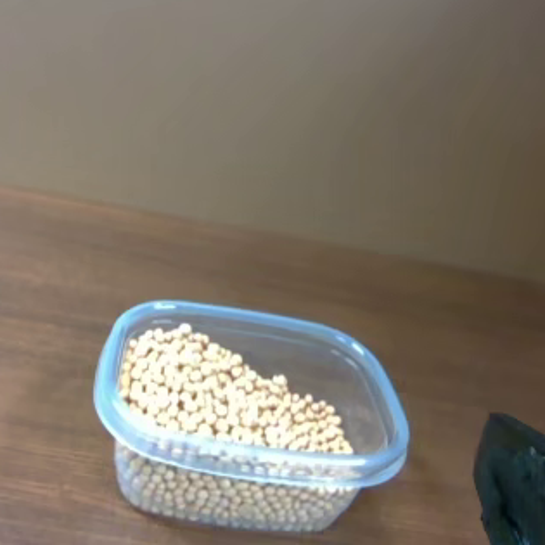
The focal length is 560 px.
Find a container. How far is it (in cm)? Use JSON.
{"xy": [206, 481], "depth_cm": 26.3}
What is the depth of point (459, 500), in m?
0.34
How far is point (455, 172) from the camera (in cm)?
62.3
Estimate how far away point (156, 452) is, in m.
0.25
